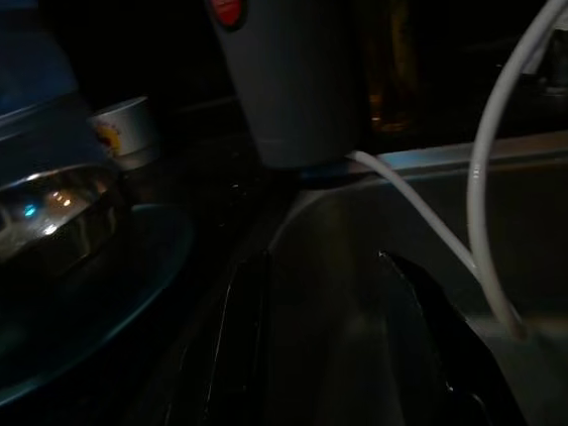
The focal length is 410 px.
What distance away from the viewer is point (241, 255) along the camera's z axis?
31.9cm

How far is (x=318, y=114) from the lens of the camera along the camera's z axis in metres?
0.38

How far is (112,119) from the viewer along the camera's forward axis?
0.53 meters

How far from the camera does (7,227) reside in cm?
28.6

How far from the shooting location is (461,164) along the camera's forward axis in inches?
14.98

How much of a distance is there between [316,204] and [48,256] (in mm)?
254

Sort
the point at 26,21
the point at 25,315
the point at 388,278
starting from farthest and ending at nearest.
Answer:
the point at 26,21
the point at 25,315
the point at 388,278

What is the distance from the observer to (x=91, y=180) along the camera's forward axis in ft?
0.94

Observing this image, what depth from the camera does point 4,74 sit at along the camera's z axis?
1.574ft

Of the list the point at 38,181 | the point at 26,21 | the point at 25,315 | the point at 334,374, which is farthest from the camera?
the point at 26,21

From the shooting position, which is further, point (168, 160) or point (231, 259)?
point (168, 160)

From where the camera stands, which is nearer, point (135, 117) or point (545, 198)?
point (545, 198)

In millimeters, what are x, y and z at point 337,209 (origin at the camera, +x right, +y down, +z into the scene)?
(54, -4, 408)

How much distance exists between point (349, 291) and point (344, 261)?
0.119 feet

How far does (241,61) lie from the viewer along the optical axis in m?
0.36

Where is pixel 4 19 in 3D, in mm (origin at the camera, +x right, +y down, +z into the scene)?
(-330, -228, 478)

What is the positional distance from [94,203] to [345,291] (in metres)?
0.28

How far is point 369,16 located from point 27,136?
1.352 feet

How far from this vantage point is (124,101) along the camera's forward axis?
1.971 ft

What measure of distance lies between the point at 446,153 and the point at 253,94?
194mm

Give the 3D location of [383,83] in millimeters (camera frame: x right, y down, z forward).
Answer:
(99, -129, 397)

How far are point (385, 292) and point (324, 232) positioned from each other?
0.30m

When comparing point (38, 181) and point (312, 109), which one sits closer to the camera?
point (38, 181)
